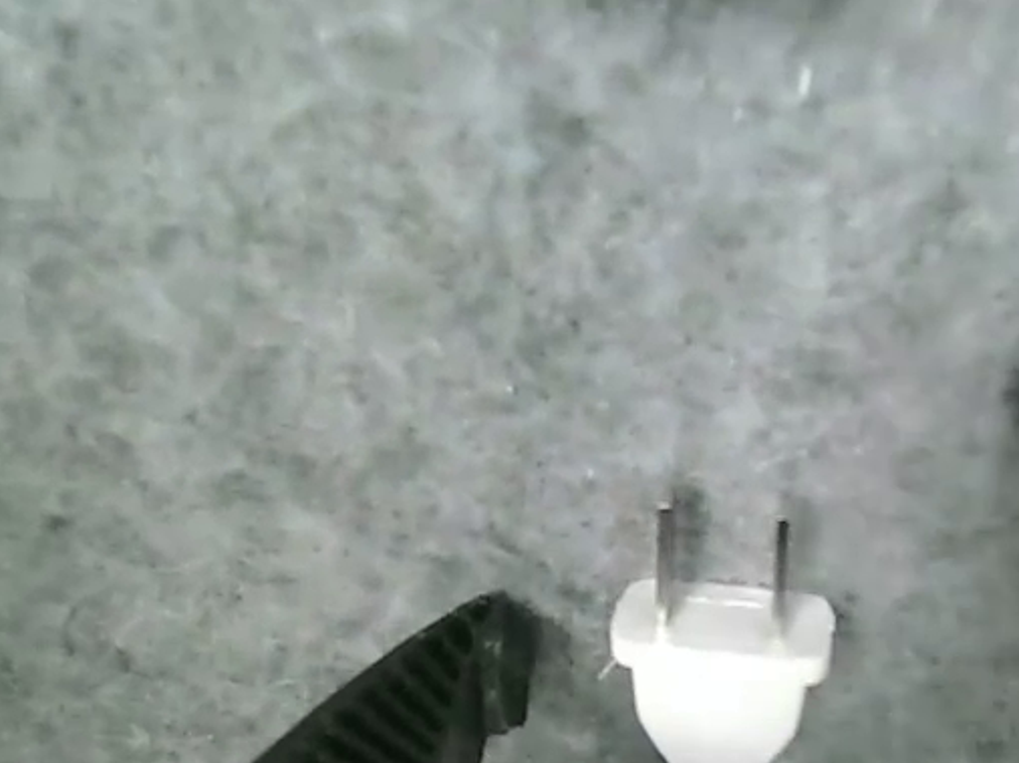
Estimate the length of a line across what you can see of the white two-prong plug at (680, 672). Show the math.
Actual size ≈ 2.6 cm
Opposite edges: (611, 644), (797, 721)
Size in pixels = √((797 − 611)² + (721 − 644)²) = 201 px
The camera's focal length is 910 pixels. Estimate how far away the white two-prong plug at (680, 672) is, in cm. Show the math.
Depth = focal length × actual size / size in pixels = 910 × 2.6 / 201 = 11.8 cm
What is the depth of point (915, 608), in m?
0.12
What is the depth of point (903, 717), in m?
0.12
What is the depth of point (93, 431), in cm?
12.3
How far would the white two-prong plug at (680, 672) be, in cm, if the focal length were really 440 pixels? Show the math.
Depth = focal length × actual size / size in pixels = 440 × 2.6 / 201 = 5.7 cm
